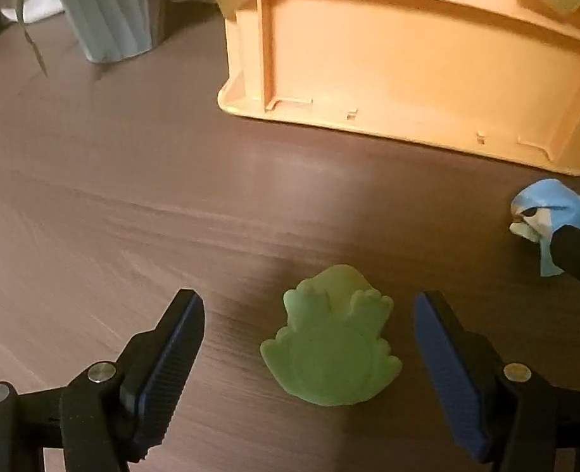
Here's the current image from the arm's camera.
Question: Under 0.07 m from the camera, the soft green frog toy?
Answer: no

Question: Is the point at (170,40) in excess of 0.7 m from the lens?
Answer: no

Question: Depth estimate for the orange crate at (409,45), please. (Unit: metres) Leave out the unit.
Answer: 0.205

